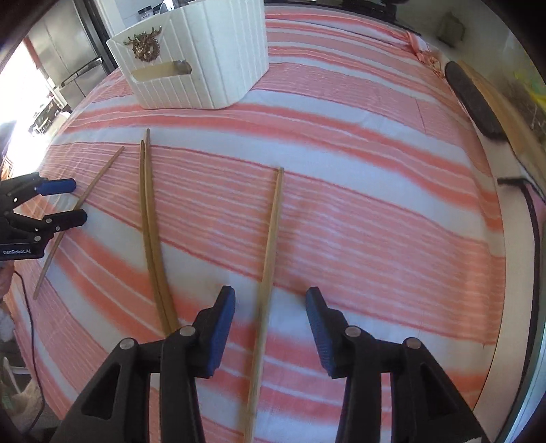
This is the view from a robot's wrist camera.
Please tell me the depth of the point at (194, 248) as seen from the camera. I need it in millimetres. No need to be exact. Its depth is about 138 millimeters.
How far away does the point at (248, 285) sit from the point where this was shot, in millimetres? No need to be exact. About 128 millimeters from the camera.
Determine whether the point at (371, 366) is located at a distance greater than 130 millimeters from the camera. Nope.
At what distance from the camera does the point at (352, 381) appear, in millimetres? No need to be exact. 51 millimeters.
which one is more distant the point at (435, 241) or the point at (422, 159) The farther one is the point at (422, 159).
